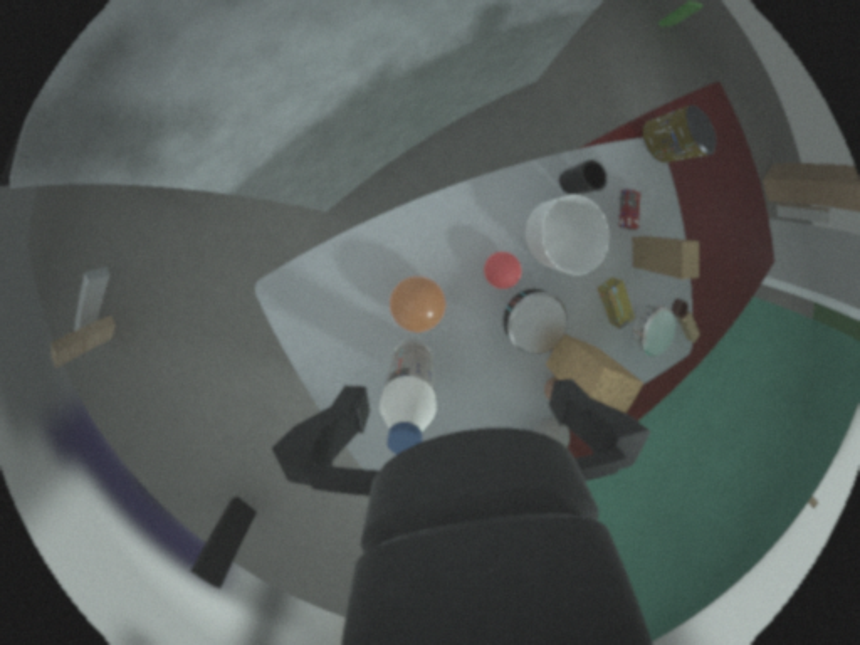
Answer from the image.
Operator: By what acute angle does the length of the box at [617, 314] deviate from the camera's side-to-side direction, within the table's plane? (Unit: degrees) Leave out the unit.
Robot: 56
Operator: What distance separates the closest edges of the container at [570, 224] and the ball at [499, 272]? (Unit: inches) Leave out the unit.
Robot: 1.0
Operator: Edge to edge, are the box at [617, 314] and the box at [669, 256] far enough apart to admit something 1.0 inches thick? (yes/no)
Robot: Yes.
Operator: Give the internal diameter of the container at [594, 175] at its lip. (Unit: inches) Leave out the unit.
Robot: 1.3
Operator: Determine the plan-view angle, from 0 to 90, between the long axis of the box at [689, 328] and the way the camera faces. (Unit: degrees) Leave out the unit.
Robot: 47
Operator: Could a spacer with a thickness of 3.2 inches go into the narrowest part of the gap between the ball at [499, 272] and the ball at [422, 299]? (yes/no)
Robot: No.
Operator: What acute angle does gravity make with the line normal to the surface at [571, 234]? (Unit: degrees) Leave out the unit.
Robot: 0
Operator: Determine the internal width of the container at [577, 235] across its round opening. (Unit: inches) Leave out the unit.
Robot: 3.6
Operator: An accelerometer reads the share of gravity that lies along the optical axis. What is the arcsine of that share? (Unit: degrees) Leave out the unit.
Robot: 73
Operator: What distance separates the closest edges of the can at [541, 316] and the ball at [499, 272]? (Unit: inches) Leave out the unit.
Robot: 0.8
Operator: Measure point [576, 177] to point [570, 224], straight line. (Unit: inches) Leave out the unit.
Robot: 3.0
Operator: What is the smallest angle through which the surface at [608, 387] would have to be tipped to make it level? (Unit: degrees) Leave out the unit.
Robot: 0
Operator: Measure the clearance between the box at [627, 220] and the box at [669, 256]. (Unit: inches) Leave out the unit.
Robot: 0.4
